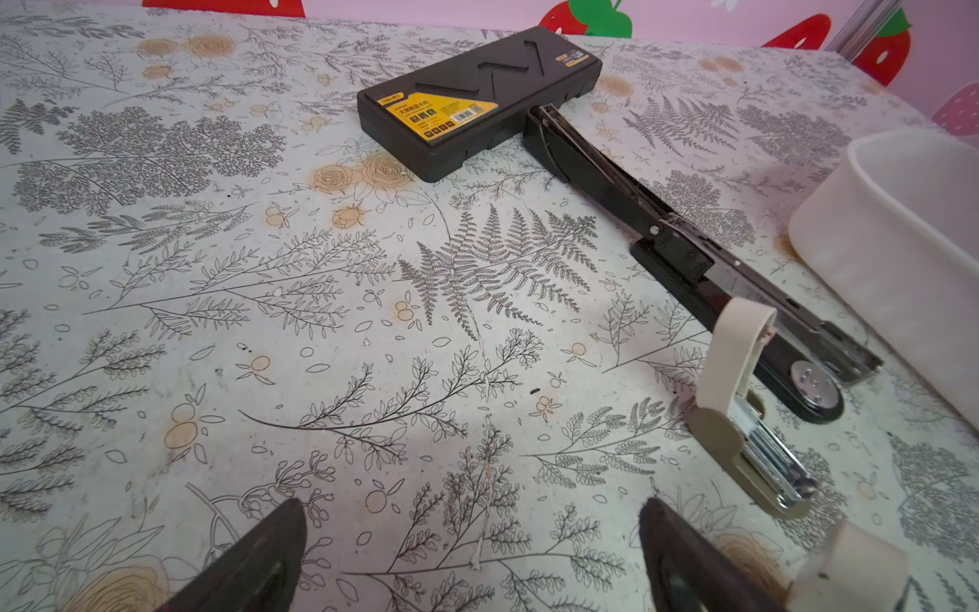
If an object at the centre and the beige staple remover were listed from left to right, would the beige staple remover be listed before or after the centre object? after
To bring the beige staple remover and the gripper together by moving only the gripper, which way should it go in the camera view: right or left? right
